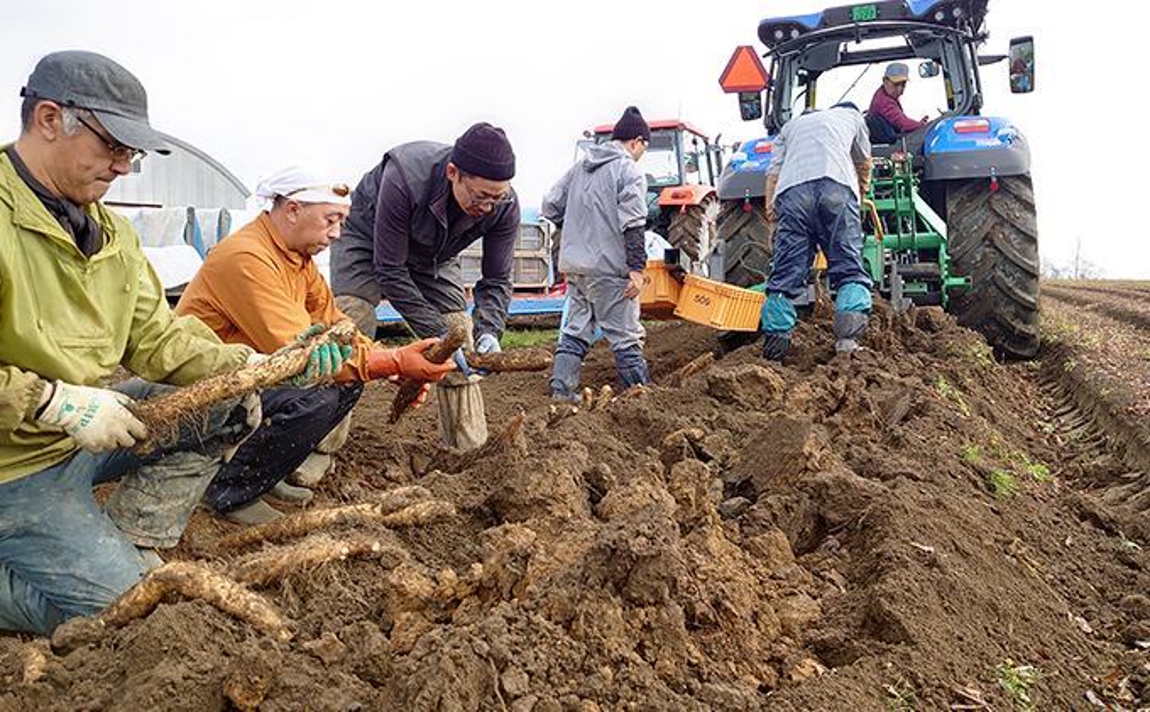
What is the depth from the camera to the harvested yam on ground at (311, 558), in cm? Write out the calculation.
Edges: (232, 578), (374, 539)
Real span parallel to the image plane ≈ 35.1 cm
Span in pixels = sqrt((374 - 232)^2 + (578 - 539)^2) = 147 px
Focal length ≈ 910 px
Distance = focal length * real span / span in pixels = 910 * 35.1 / 147 = 217.3 cm
